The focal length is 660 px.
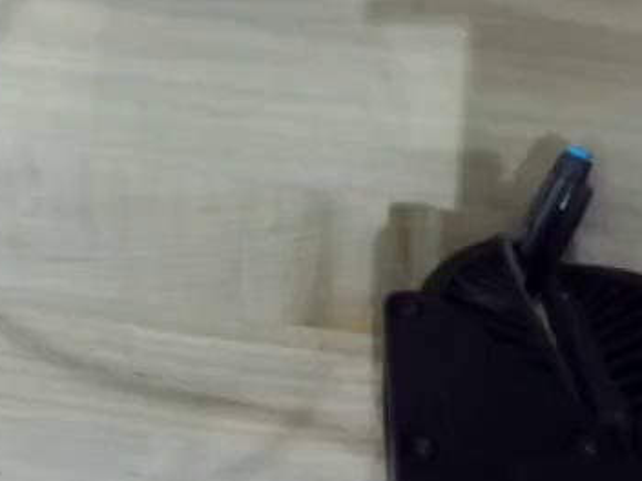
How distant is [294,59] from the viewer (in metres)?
0.193

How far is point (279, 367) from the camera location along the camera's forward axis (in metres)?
0.224

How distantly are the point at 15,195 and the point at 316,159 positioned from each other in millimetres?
93

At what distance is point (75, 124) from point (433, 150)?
107 mm

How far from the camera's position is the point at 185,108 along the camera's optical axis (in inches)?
7.88

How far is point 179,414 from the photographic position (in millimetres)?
233

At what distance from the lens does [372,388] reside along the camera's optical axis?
225 millimetres

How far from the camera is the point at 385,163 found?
20.1cm

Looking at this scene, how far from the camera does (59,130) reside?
0.205 m

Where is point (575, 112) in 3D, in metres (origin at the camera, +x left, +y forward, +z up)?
(-0.076, 0.192, 0.038)

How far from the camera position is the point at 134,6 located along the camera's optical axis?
0.630 ft

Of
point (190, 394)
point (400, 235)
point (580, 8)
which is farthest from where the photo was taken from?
point (190, 394)

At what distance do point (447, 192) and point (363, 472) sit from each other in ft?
0.345

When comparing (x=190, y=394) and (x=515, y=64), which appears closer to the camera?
(x=515, y=64)

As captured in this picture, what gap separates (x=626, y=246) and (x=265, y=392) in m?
0.128

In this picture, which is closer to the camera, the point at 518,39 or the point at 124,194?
the point at 518,39

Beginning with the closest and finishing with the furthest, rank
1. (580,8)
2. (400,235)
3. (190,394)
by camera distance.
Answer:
(580,8), (400,235), (190,394)

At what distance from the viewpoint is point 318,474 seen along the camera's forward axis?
9.31 inches

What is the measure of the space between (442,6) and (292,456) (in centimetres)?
15.7

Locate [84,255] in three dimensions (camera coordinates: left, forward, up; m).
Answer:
(0.074, 0.217, -0.005)

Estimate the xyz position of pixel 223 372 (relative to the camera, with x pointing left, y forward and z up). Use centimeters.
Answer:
(3.2, 22.7, -4.4)

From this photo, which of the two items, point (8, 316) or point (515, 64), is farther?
point (8, 316)
